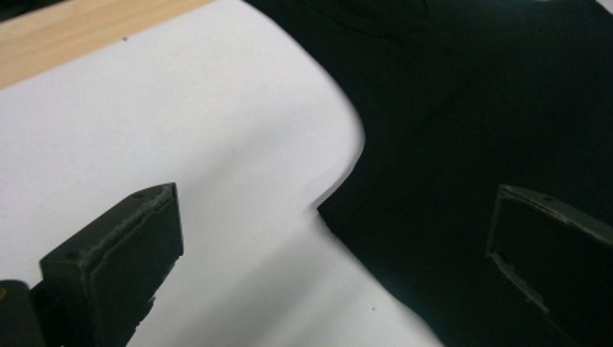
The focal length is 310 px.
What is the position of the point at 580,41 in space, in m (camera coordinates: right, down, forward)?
(0.245, -0.118, 0.279)

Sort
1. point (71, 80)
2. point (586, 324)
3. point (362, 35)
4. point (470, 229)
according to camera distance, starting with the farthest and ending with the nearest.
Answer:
1. point (362, 35)
2. point (71, 80)
3. point (470, 229)
4. point (586, 324)

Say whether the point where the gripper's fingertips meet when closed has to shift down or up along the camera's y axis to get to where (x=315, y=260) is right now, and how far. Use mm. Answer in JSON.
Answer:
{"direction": "down", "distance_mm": 40}

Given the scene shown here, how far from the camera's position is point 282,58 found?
23.9cm

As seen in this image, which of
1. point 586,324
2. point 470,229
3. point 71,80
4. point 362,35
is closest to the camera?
point 586,324

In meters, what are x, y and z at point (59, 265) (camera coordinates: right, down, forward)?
(-0.042, 0.016, 0.053)

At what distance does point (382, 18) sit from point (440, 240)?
0.632ft

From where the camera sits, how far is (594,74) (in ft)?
0.850

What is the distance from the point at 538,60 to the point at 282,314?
0.286 metres

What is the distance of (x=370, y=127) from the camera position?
0.212 m

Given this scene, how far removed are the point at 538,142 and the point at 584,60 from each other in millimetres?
116

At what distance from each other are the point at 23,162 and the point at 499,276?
28.1 cm

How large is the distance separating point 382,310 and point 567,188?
150 mm

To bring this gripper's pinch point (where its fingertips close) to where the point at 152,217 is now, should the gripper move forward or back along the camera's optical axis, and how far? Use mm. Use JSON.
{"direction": "back", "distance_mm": 39}

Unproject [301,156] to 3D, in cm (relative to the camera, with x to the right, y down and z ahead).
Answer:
(-0.3, -1.1, 20.1)

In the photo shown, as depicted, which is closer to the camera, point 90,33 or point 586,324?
point 586,324

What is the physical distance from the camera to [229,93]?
219 millimetres

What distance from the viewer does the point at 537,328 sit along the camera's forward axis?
0.537ft

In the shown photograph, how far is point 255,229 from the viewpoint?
177mm

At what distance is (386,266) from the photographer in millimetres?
172

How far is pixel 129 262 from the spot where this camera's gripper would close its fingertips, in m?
0.068

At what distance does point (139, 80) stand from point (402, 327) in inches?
8.93

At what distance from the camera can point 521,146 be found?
21.7 cm

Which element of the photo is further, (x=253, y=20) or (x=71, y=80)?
(x=253, y=20)

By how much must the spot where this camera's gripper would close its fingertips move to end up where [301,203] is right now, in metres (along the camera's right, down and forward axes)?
(-0.013, 0.010, 0.073)

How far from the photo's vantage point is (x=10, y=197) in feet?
0.567

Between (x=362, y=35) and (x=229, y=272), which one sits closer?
(x=229, y=272)
